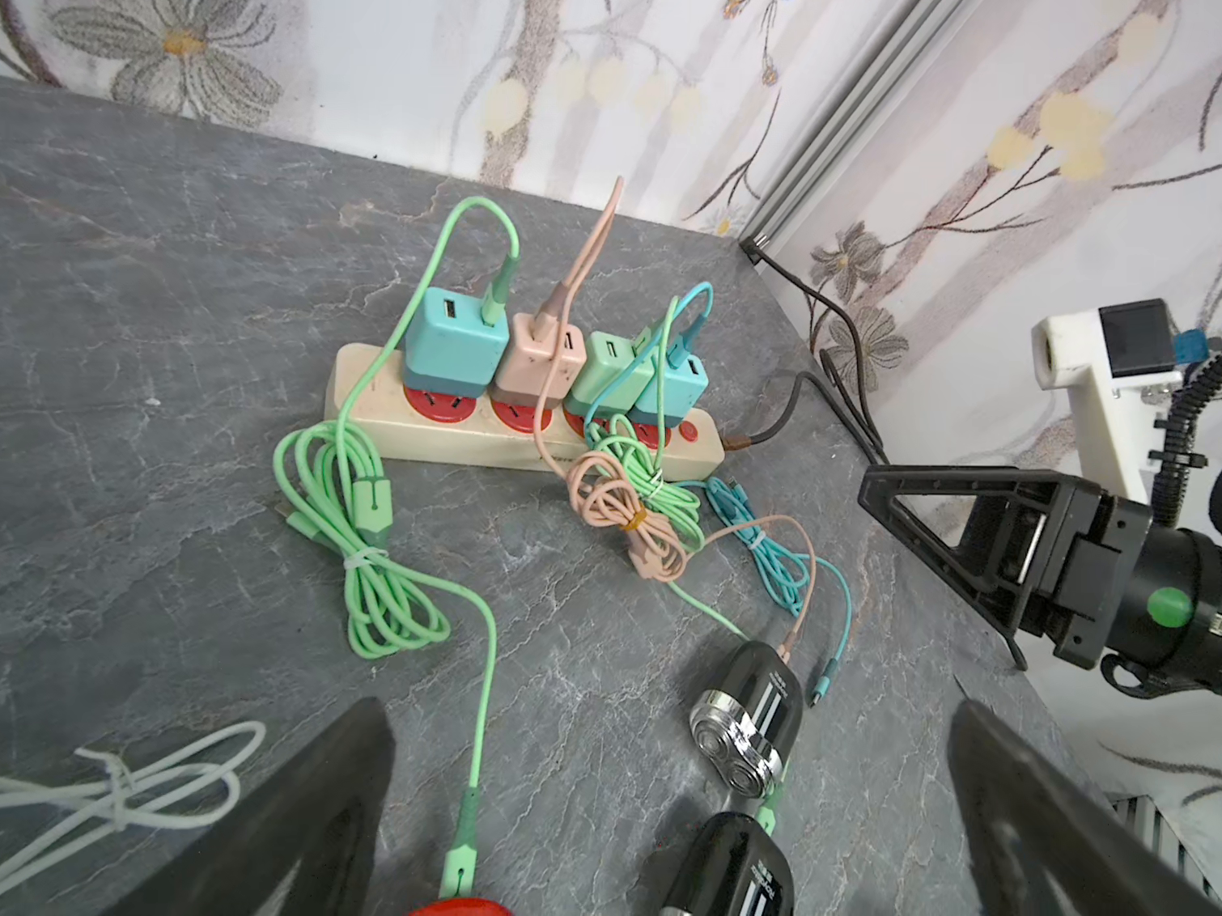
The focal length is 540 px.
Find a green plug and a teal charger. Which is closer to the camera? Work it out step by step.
Green plug: pixel (464, 850), depth ≈ 19.6 cm
Teal charger: pixel (453, 347), depth ≈ 26.2 cm
Compare the depths: 19.6 < 26.2
Answer: green plug
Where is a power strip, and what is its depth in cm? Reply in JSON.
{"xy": [475, 438], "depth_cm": 29.0}
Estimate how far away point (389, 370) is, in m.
0.28
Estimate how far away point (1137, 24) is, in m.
0.49
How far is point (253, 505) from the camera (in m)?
0.23
